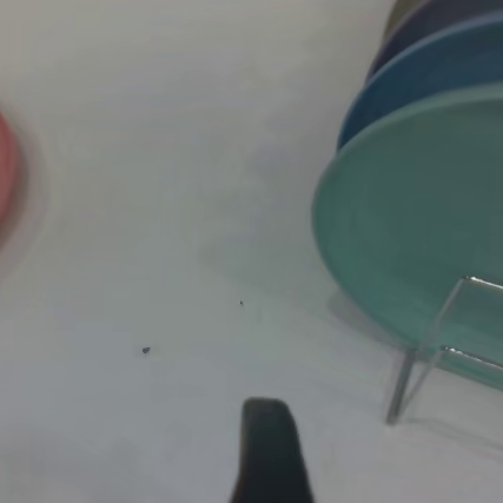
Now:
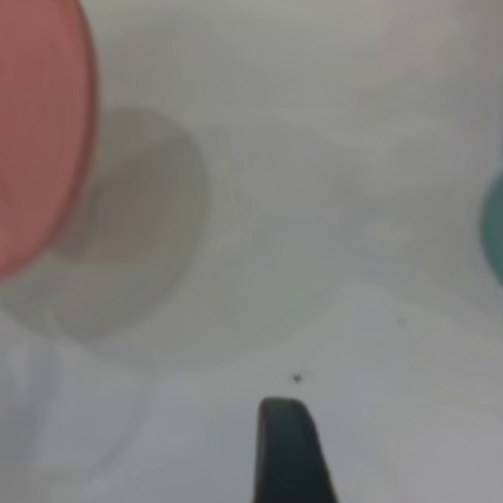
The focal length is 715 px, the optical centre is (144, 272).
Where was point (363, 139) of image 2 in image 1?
[216, 144]
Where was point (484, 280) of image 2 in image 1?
[309, 271]
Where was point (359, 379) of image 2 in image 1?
[201, 351]
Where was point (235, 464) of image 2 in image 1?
[83, 427]
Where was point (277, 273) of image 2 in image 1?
[133, 256]
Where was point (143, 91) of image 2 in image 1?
[14, 80]
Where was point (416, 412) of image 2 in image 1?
[247, 380]
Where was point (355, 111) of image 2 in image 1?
[210, 119]
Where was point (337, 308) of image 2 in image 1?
[185, 289]
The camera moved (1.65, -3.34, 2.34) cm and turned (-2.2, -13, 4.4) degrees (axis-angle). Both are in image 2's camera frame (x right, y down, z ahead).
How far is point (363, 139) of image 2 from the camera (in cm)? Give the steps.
Same point in image 1: (216, 144)
Lens distortion: small
With the camera's turn undone = (216, 144) rotated by (2.2, 13, -4.4) degrees = (376, 96)
Disparity in y = 96 − 139 = -43 px
Pixels from centre = 96 − 272 = -176 px
Depth = (focal length × move down − pixels from centre × move ahead) ÷ disparity = (715 × (-3.34) − (-176) × 2.34) ÷ (-43) = (-2388.1 − (-411.84)) ÷ (-43) = -1976.26 ÷ (-43) = 46.0 cm
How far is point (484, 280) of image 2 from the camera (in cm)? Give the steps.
Same point in image 1: (309, 271)
Lens distortion: small
With the camera's turn undone = (309, 271) rotated by (2.2, 13, -4.4) degrees = (491, 222)
Disparity in y = 222 − 280 = -58 px
Pixels from centre = 222 − 272 = -50 px
Depth = (focal length × move down − pixels from centre × move ahead) ÷ disparity = (715 × (-3.34) − (-50) × 2.34) ÷ (-58) = (-2388.1 − (-117)) ÷ (-58) = -2271.1 ÷ (-58) = 39.2 cm
